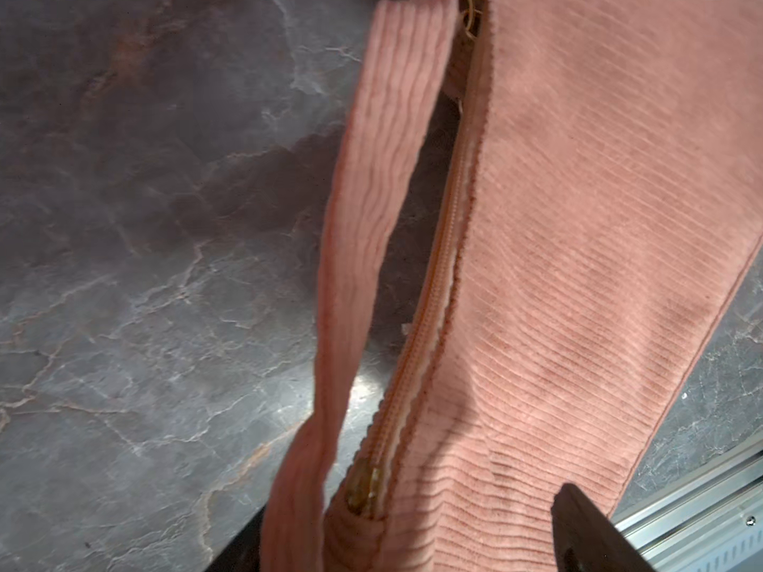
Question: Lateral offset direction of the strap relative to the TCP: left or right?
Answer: Left.

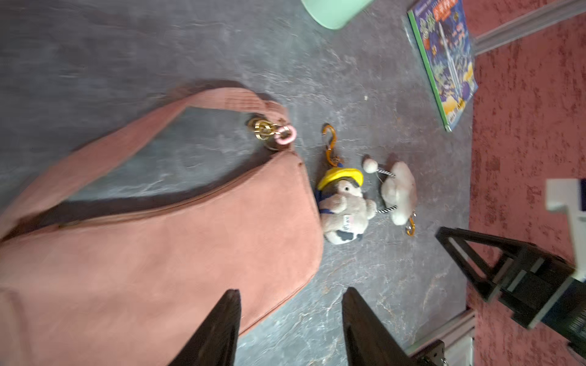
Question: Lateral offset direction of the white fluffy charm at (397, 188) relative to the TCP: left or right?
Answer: Right.

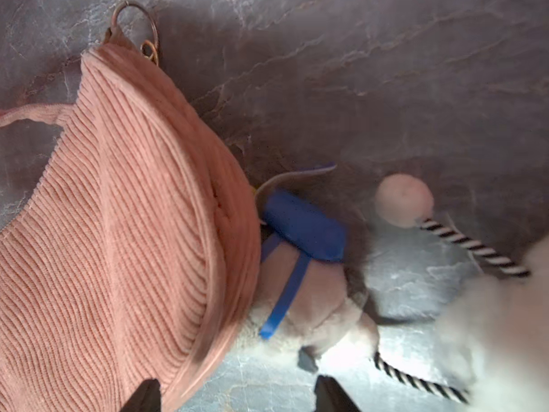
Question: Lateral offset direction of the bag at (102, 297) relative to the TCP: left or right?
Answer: Left.

